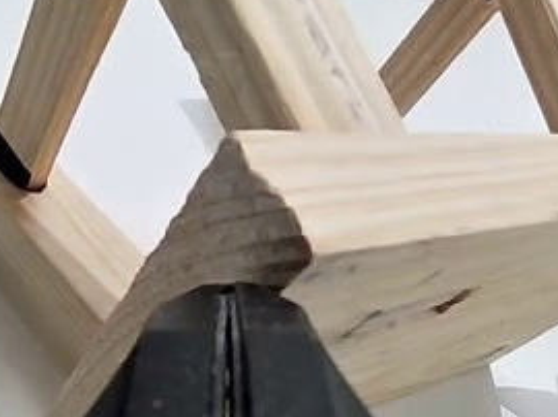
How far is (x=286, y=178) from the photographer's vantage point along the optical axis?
0.305 ft

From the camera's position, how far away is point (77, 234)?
225 millimetres

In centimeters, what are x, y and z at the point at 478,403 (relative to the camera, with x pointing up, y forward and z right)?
(-9.7, 30.7, 9.8)

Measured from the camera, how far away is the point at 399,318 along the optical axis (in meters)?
0.144

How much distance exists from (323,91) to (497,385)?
0.255 metres

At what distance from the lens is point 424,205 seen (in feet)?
0.350

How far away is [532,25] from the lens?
8.93 inches

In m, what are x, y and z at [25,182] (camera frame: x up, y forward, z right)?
(0.010, 0.228, -0.094)

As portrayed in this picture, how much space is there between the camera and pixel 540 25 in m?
0.225

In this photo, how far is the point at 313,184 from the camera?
0.094 metres

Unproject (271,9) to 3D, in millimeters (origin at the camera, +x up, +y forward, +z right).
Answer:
(38, 127, -2)

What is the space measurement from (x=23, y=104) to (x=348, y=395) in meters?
0.184

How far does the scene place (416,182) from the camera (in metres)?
0.109

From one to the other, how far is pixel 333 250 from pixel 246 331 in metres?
0.019

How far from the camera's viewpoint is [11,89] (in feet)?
0.713
